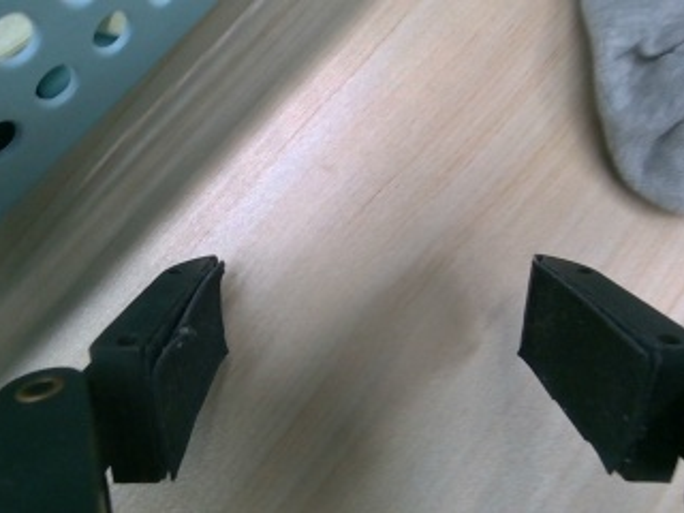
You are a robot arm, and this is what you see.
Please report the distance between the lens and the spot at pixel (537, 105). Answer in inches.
Depth: 5.0 inches.
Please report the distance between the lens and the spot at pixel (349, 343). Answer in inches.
Depth: 4.5 inches.
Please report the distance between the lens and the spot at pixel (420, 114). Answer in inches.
Depth: 4.8 inches.
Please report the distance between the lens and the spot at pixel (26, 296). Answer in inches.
Depth: 4.1 inches.
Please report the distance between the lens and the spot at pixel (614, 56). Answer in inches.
Depth: 4.7 inches.
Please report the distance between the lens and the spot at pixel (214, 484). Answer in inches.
Depth: 4.2 inches.
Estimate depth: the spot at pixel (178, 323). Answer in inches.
Depth: 2.9 inches.
